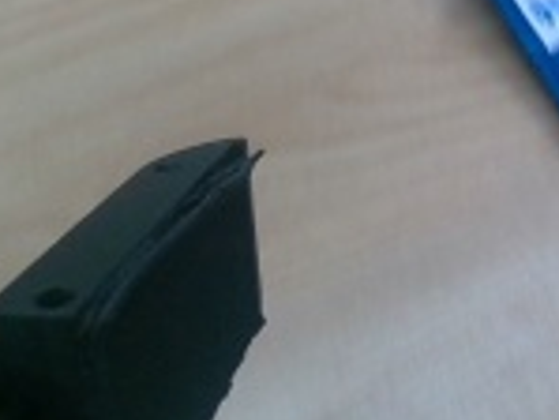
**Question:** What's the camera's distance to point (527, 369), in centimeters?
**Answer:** 15.8 centimeters

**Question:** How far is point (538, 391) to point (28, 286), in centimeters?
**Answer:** 11.2 centimeters

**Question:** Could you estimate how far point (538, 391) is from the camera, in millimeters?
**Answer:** 156 millimeters

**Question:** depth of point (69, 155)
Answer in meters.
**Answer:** 0.192 meters

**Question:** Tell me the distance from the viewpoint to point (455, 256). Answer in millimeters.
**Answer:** 171 millimeters

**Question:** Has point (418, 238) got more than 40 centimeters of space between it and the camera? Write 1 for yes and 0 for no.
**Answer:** 0

